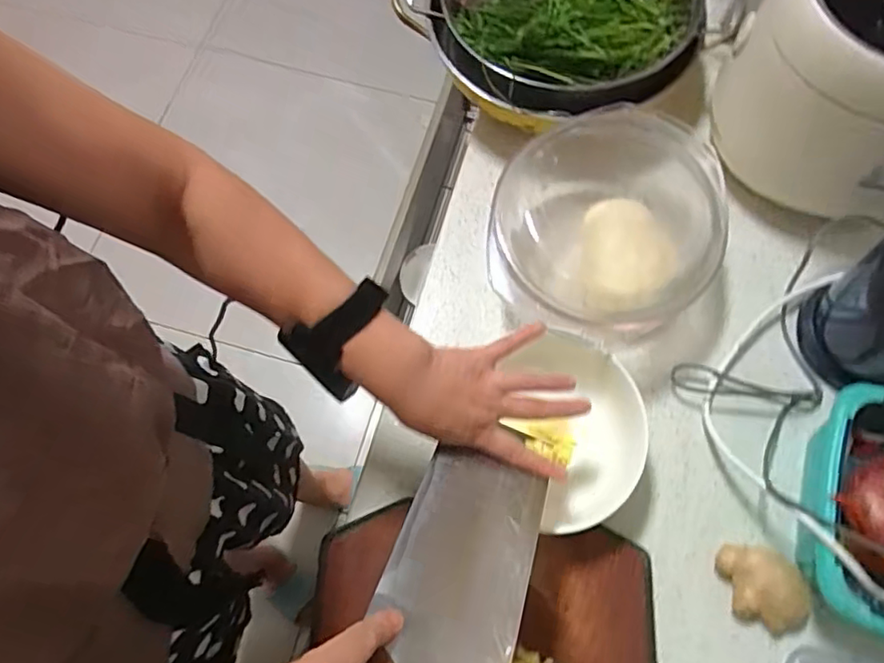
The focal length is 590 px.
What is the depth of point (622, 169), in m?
0.540
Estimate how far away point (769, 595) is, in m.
0.497
